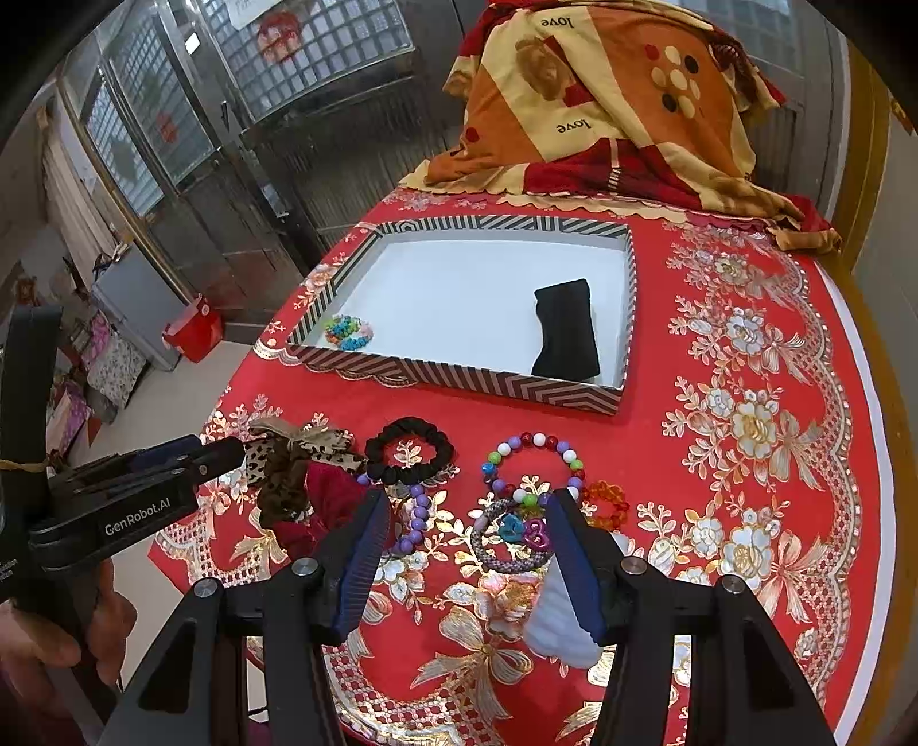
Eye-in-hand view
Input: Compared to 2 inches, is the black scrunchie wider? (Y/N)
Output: Y
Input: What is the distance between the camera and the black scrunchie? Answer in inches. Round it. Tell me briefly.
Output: The estimated depth of the black scrunchie from the camera is 11 inches.
